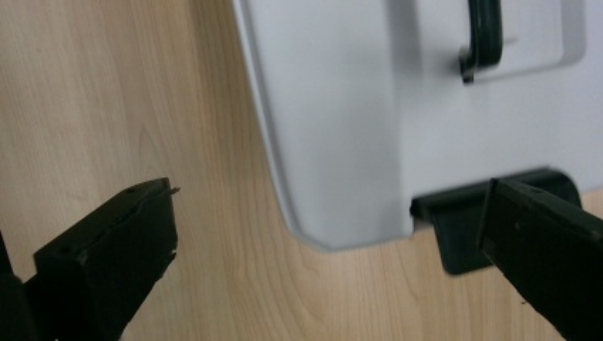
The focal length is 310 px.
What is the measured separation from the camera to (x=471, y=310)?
1.044 ft

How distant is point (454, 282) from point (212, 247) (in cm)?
24.0

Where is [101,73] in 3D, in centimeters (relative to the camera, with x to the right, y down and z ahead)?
(-15.8, -7.7, 24.4)

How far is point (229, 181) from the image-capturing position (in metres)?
0.27

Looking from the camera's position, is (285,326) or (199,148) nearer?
(199,148)

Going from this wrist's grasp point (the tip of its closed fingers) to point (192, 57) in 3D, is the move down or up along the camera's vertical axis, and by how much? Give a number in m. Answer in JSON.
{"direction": "up", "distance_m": 0.098}

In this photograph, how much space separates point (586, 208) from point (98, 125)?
1.536ft

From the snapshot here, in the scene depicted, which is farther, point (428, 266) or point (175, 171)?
point (428, 266)

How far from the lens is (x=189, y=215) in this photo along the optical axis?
268mm

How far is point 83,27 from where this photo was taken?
23.8cm

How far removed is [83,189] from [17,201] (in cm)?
5.1

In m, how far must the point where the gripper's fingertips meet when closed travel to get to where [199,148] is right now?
0.18

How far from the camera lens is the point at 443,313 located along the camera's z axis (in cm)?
31.5

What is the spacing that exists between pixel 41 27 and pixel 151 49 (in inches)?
3.14

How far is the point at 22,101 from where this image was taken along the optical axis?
0.24 meters

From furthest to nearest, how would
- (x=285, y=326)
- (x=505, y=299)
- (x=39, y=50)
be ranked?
(x=505, y=299) → (x=285, y=326) → (x=39, y=50)

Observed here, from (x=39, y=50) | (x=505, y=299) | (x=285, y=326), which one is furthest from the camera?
(x=505, y=299)

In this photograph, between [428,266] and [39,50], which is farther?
[428,266]

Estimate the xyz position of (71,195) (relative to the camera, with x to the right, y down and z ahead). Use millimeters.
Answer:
(-190, 21, 254)

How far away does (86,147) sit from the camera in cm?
25.0

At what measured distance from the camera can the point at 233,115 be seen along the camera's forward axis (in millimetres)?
261

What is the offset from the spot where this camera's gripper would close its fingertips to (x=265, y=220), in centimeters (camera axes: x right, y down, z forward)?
(-4.1, 3.9, 16.5)

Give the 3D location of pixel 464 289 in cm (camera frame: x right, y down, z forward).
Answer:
(16.7, 12.2, 31.3)

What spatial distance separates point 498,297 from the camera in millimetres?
320

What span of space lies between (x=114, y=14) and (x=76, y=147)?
0.359ft

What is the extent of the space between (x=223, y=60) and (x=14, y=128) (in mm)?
173

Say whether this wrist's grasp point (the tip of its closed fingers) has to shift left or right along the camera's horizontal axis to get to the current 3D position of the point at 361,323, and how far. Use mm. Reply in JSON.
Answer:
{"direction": "right", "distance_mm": 52}
